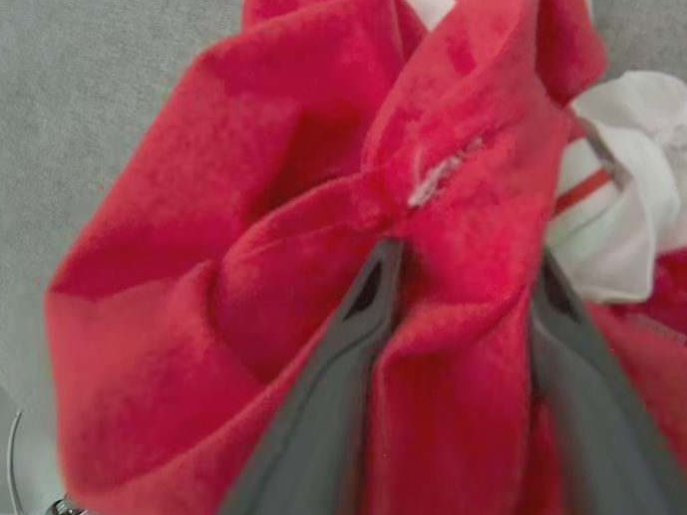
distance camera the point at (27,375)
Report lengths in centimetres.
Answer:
29.0 cm from the camera.
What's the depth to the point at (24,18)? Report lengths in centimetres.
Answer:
29.8 cm from the camera.
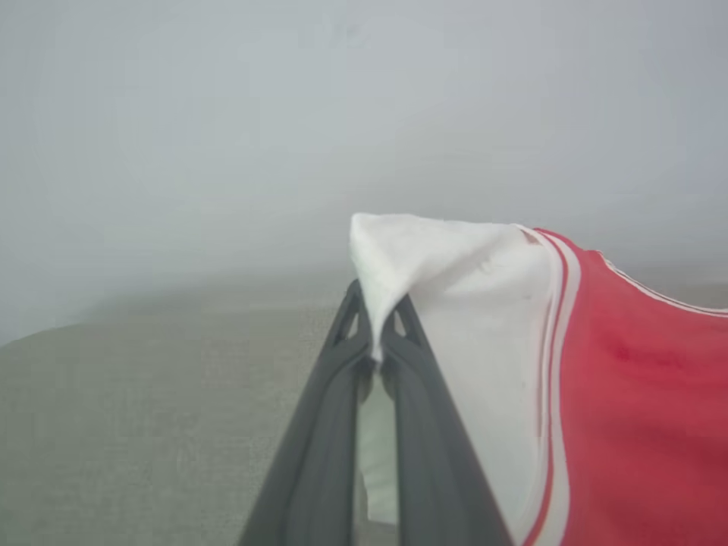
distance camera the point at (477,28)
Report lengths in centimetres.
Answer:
36.0 cm from the camera.
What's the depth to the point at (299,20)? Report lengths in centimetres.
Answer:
36.1 cm from the camera.
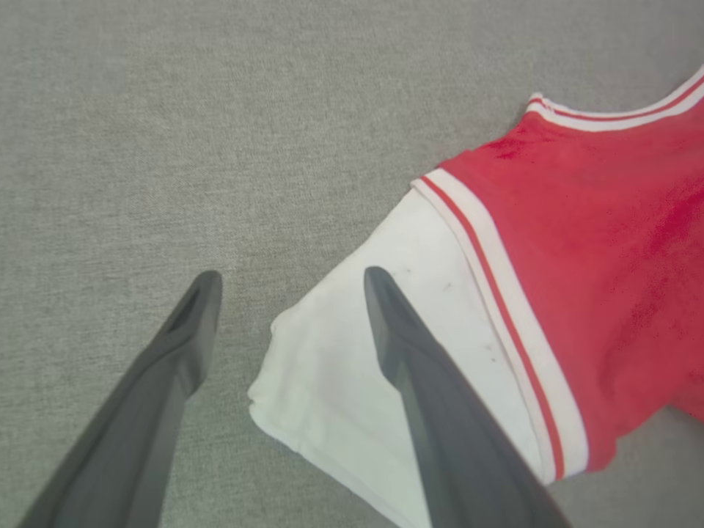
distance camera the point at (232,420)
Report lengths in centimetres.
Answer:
14.6 cm from the camera.
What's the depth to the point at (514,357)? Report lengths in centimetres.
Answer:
16.3 cm from the camera.
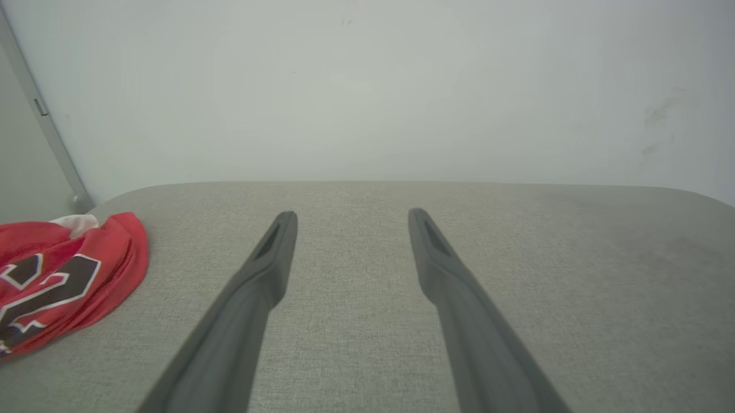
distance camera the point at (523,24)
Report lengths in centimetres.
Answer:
53.2 cm from the camera.
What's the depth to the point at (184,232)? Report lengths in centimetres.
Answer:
33.3 cm from the camera.
